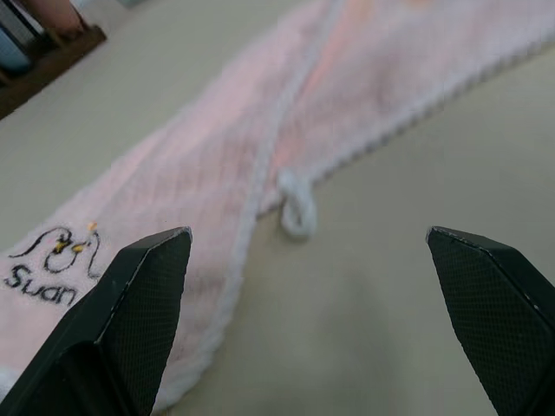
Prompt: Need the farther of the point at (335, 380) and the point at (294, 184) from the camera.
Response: point at (294, 184)

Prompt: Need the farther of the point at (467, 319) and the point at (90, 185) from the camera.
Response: point at (90, 185)

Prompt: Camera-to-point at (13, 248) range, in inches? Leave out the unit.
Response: 9.3

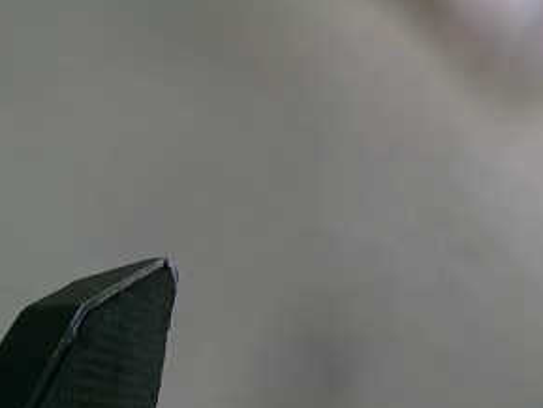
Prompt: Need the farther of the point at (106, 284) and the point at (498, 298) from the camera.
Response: point at (498, 298)

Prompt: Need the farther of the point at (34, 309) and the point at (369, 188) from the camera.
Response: point at (369, 188)

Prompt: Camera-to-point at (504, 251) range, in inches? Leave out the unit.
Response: 7.7

